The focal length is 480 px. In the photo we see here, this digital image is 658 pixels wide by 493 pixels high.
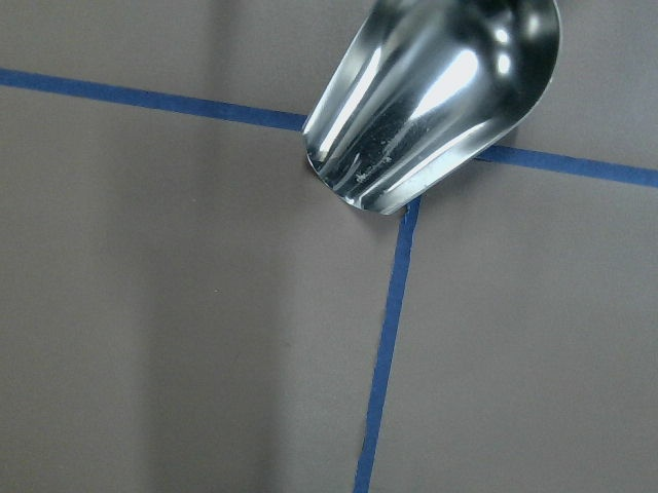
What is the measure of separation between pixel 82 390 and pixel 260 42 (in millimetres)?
250

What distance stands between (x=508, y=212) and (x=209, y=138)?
188 millimetres

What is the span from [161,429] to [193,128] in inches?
7.74

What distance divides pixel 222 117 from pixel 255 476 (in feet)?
0.765

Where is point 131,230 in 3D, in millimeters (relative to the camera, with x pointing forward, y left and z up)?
(299, 125, 9)

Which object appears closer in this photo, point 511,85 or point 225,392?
point 511,85

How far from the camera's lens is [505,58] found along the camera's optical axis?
0.831 ft

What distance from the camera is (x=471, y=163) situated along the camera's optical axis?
0.288 m

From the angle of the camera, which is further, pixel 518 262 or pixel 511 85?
pixel 518 262

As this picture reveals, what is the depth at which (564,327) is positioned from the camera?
0.977 ft

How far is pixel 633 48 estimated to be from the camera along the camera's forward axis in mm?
277

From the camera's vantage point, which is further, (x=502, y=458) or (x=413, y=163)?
(x=502, y=458)

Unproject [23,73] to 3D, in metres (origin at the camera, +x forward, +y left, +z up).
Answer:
(0.290, 0.188, 0.105)

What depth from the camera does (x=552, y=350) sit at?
300 mm

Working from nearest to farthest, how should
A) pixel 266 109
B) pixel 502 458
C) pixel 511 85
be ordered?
pixel 511 85 < pixel 266 109 < pixel 502 458

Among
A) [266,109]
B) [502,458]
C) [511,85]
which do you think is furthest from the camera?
[502,458]

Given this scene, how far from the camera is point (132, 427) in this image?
0.314m

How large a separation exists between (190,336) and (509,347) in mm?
203

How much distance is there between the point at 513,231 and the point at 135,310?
0.798 ft

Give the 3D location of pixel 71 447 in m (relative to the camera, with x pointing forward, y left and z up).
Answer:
(0.317, 0.173, -0.136)

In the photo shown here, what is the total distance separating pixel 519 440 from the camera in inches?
12.09

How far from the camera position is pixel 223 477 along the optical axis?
0.316 meters

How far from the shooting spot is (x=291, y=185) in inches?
11.52
